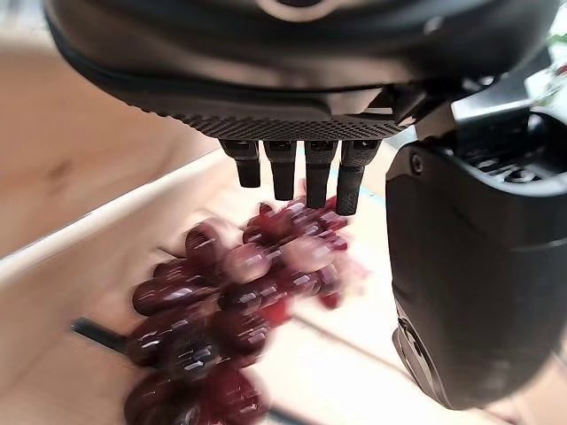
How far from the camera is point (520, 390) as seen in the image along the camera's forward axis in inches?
2.88

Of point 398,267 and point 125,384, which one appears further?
point 125,384

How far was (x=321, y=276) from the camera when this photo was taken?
181 mm

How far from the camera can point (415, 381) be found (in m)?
0.107

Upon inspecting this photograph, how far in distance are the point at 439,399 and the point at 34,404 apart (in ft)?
0.580

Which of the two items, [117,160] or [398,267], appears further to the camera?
[117,160]

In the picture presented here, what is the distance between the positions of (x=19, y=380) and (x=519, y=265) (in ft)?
0.680

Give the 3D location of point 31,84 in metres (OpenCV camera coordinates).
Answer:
(-0.098, -0.050, 0.096)

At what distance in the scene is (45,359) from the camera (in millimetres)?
138

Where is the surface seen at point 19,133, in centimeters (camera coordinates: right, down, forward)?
(-10.8, -3.4, 10.2)

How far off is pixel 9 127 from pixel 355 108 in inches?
4.98

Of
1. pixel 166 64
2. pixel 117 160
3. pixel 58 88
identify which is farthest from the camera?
pixel 117 160

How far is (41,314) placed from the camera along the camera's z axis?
0.133m

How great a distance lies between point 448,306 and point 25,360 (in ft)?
0.635

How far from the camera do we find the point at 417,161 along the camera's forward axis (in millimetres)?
66

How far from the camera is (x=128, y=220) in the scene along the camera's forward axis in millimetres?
165

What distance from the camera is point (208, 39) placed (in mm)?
48
